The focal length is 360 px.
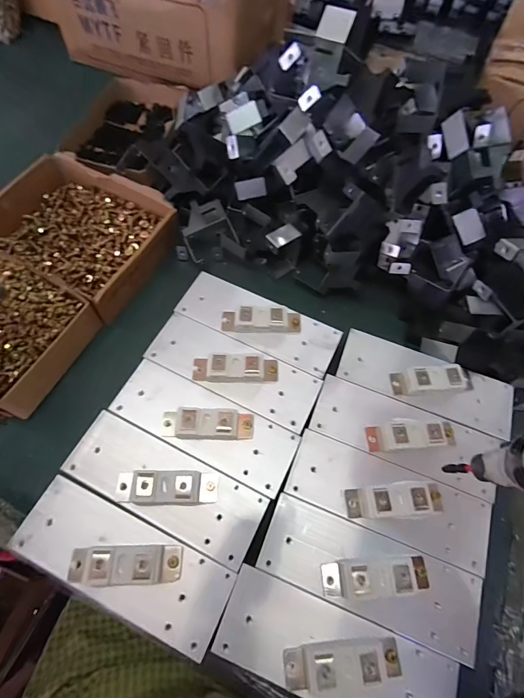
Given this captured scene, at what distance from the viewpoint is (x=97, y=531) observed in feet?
1.031

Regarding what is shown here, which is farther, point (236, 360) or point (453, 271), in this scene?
point (453, 271)

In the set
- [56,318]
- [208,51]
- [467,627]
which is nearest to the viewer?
[467,627]

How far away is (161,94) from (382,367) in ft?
1.975

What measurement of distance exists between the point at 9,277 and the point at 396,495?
0.481m

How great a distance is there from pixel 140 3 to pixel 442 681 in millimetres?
903

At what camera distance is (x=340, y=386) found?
0.385 m

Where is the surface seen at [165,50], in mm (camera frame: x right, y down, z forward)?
(-162, -501, 601)

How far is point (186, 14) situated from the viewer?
548 millimetres

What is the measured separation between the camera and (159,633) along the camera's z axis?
0.930 feet

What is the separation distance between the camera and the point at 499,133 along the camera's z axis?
15.61 inches

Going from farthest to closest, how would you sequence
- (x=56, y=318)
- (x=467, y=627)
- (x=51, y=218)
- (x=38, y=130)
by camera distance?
(x=38, y=130)
(x=51, y=218)
(x=56, y=318)
(x=467, y=627)

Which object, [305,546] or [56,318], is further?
[56,318]

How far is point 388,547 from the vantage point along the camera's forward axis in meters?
0.310

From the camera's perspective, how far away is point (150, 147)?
1.599 feet

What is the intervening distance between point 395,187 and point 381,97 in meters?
0.091

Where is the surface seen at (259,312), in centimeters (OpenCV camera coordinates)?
(-0.2, -4.1, 40.1)

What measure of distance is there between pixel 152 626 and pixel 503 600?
0.325 meters

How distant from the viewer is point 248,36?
1.966ft

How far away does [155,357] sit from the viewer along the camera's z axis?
0.391 meters

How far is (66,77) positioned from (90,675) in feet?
3.187

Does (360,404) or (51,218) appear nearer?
(360,404)

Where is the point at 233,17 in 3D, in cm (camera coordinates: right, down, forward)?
(-4.3, -50.3, 54.3)
